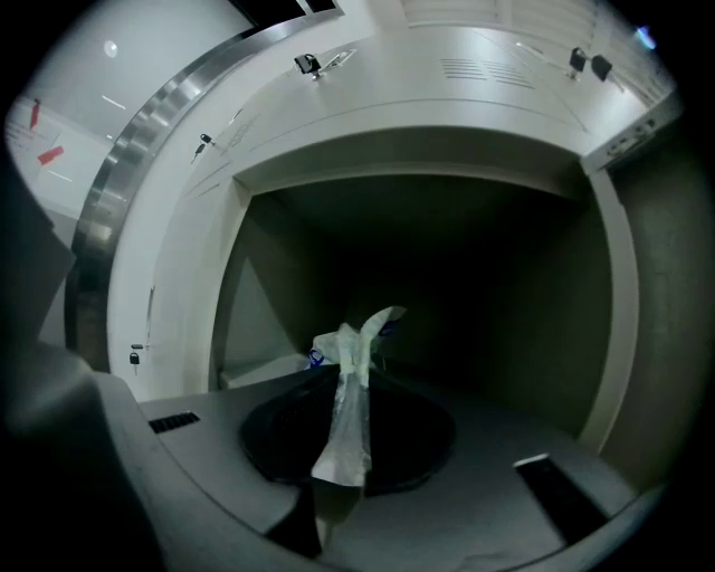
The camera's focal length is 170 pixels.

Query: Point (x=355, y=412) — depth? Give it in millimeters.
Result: 96
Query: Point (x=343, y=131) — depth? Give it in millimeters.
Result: 78
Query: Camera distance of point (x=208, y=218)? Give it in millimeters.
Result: 126
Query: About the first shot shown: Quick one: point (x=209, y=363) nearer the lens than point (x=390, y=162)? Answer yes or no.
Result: no
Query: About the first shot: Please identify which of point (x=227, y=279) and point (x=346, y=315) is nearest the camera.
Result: point (x=227, y=279)
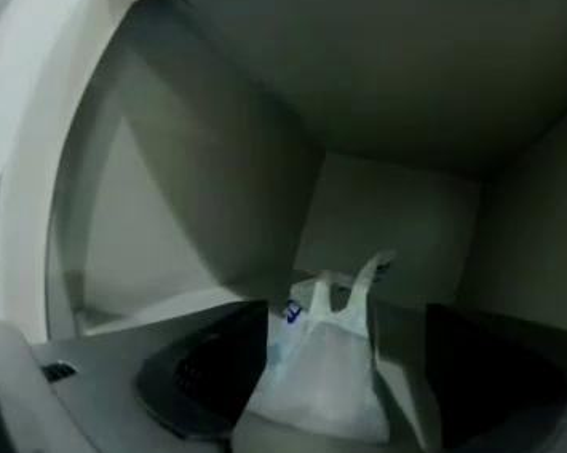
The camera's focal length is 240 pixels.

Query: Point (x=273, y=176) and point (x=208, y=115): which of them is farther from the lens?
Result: point (x=273, y=176)
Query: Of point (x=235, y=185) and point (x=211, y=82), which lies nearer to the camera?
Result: point (x=211, y=82)
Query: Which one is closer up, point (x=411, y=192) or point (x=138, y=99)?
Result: point (x=138, y=99)
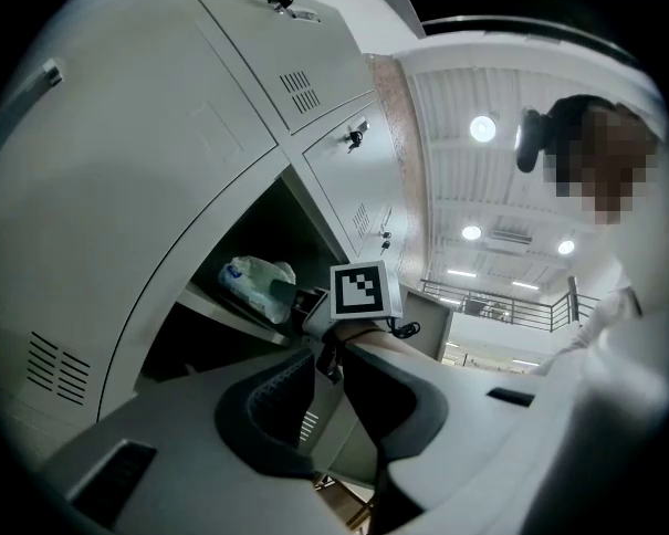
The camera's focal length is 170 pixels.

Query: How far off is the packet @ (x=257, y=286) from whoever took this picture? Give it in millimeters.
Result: 273
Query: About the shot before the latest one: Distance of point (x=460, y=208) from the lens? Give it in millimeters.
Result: 293
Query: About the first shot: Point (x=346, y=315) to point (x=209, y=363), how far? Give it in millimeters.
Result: 364
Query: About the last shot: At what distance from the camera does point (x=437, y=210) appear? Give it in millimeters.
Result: 3931
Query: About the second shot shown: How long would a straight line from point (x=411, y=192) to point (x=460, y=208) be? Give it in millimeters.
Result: 81
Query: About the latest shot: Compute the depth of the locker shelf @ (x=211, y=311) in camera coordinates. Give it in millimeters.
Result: 197
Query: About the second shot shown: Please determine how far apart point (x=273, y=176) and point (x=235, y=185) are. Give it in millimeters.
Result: 72
